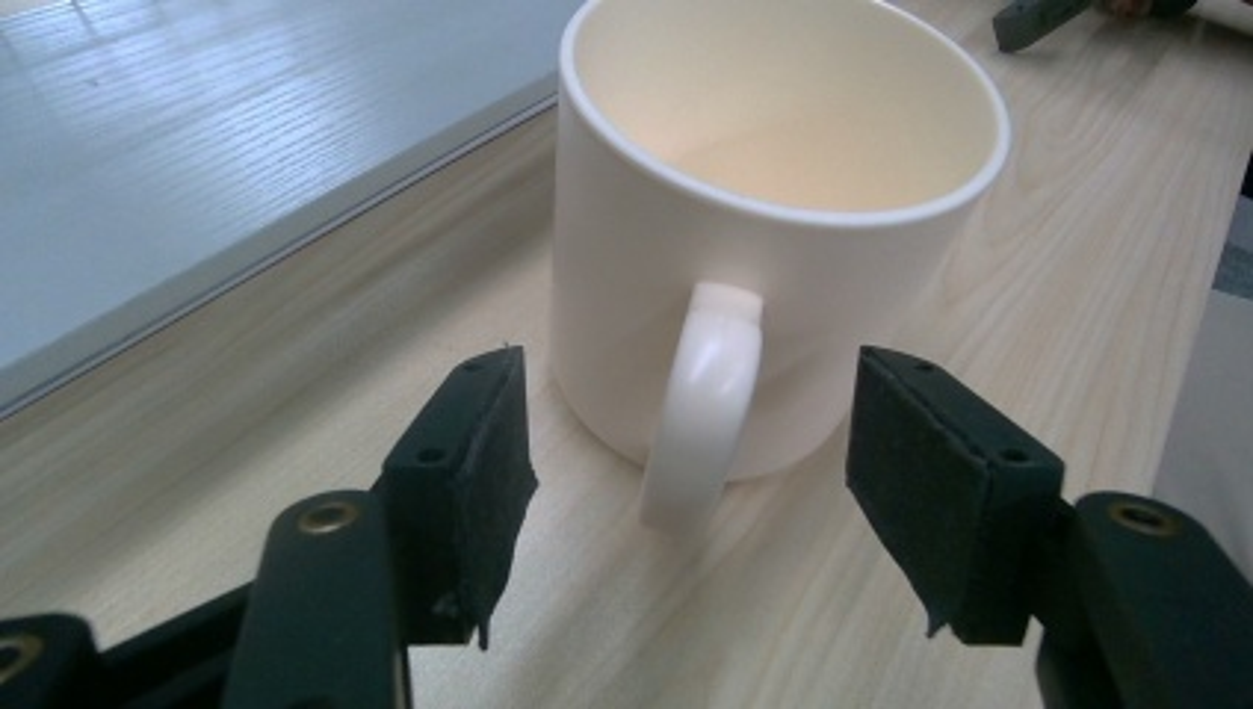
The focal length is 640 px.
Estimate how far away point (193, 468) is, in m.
0.15
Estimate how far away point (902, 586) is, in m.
0.15
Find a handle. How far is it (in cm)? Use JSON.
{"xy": [710, 388], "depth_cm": 9.4}
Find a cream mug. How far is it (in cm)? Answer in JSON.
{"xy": [784, 125], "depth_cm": 16.6}
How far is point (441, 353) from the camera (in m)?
0.18
